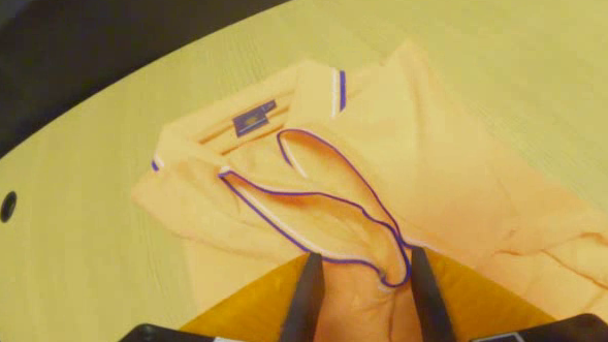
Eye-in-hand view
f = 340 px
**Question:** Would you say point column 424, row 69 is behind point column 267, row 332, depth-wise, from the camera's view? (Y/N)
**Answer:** Y

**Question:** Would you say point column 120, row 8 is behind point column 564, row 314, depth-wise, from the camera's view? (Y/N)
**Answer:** Y

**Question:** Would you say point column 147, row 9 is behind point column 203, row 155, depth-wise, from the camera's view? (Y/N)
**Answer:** Y

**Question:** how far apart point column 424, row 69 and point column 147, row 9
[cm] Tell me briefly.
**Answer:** approx 34.9 cm

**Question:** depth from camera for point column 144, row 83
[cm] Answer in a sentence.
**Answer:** I'd estimate 38.3 cm.

